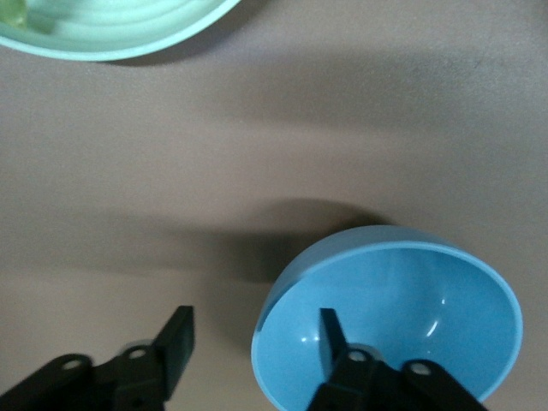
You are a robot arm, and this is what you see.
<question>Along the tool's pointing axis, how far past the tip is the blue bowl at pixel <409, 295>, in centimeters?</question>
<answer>4.9 centimeters</answer>
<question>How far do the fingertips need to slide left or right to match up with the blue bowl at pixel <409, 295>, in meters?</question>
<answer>0.096 meters right</answer>
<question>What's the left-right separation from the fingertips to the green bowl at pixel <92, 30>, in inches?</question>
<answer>2.7 inches left</answer>
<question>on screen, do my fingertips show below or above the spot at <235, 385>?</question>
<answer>above</answer>
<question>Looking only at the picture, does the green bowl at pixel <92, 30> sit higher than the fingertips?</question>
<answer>yes</answer>
